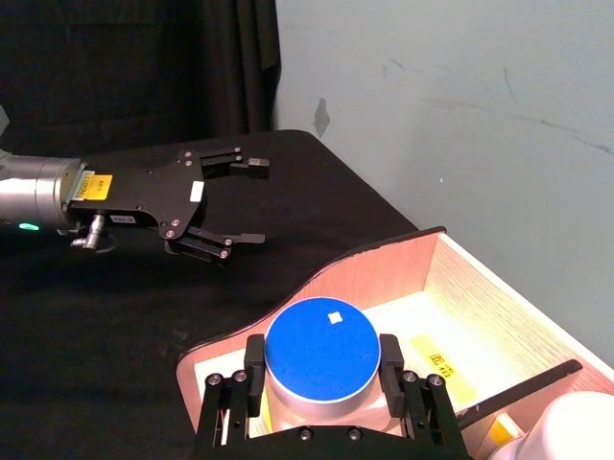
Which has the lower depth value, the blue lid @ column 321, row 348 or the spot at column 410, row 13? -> the blue lid @ column 321, row 348
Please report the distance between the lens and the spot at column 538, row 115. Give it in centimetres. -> 31.9cm
